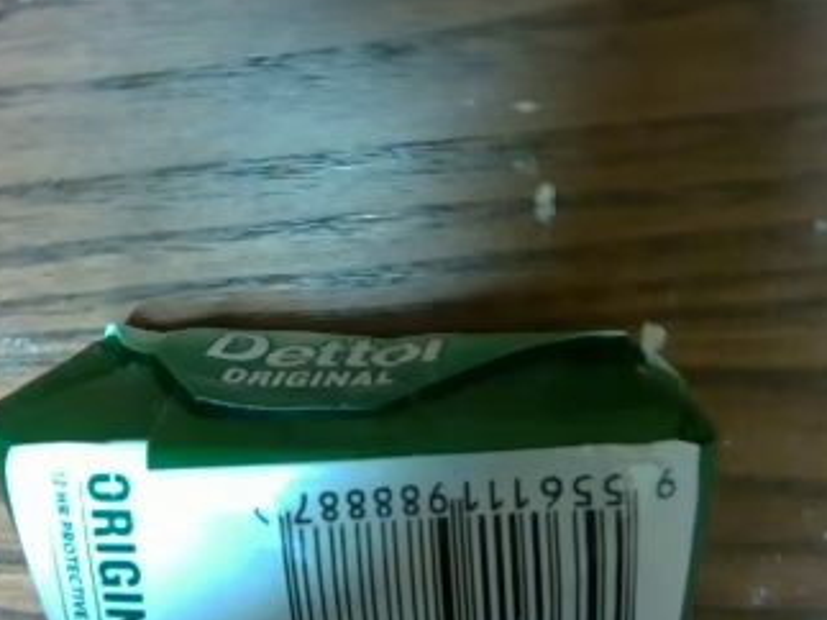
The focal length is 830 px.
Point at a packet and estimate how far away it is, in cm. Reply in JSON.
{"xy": [359, 534], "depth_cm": 6.1}
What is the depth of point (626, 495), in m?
0.060
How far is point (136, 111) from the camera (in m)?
0.077
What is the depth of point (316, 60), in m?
0.073
